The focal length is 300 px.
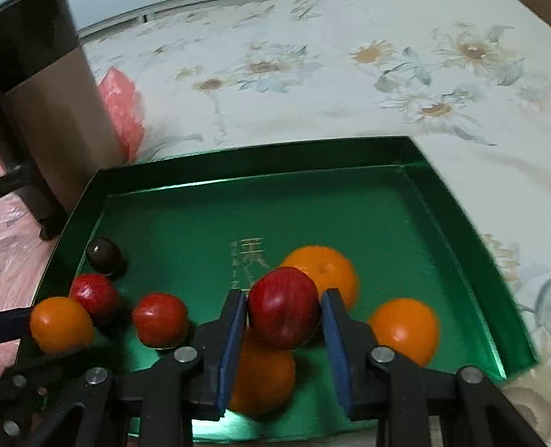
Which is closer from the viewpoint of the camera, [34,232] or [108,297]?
[108,297]

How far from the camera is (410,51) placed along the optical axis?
417mm

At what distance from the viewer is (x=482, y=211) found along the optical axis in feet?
0.686

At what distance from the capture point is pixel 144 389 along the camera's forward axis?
2.70 inches

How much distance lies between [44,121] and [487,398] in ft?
1.053

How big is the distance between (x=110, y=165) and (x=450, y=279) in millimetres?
329

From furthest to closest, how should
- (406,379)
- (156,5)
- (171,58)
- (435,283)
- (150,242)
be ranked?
(156,5) → (171,58) → (150,242) → (435,283) → (406,379)

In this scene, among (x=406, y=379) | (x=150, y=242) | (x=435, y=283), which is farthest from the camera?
(x=150, y=242)

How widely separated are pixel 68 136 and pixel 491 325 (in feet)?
1.197

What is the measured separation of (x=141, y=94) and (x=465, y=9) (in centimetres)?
65.0

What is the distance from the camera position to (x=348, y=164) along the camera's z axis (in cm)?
26.7

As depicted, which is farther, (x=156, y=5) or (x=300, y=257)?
(x=156, y=5)

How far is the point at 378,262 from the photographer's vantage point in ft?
0.644

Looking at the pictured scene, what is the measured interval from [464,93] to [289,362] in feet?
1.395

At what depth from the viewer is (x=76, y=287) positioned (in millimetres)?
156

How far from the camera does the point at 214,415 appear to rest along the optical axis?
65mm

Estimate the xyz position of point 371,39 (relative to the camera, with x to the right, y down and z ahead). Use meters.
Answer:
(0.176, -0.342, 0.464)

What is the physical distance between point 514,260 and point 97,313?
0.285 metres

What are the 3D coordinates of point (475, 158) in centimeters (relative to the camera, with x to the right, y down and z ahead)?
(20.5, -6.6, 25.6)

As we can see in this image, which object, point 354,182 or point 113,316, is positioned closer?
point 113,316

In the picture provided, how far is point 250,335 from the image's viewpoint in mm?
129

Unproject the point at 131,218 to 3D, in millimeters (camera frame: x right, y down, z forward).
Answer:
(-126, -4, 243)

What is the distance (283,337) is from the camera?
11.1cm
